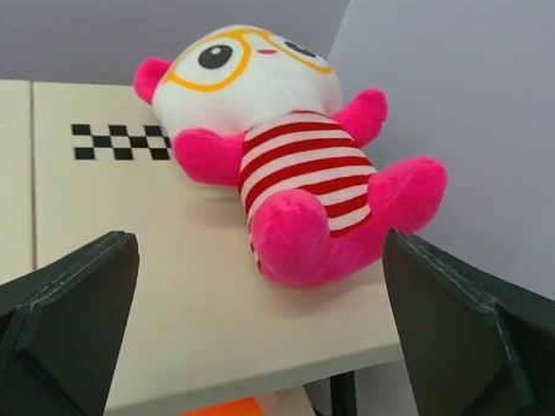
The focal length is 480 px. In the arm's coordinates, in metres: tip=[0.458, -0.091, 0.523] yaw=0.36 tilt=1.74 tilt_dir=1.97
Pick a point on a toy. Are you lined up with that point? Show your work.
Toy: at (245, 104)
Spot straight below the gripper: (204, 380)
Offset right in the image ~ 0.001 m
Offset up in the image ~ 0.125 m
Image right, in the arm's axes = (cos(yaw), sin(yaw)) = (cos(0.36), sin(0.36)) = (0.936, 0.352)
Image up, in the arm's axes = (-sin(yaw), cos(yaw)) = (-0.352, 0.936)
Move = offset right * image right + offset up * image up = 0.001 * (0.936, 0.352) + 0.125 * (-0.352, 0.936) = (-0.043, 0.117) m
New position = tip + move = (0.458, -0.091) + (-0.043, 0.117) = (0.415, 0.026) m
Length of the move = sqrt((-0.043)**2 + 0.117**2) = 0.125 m
Lined up (within 0.02 m)? 0.125 >= 0.02, so no
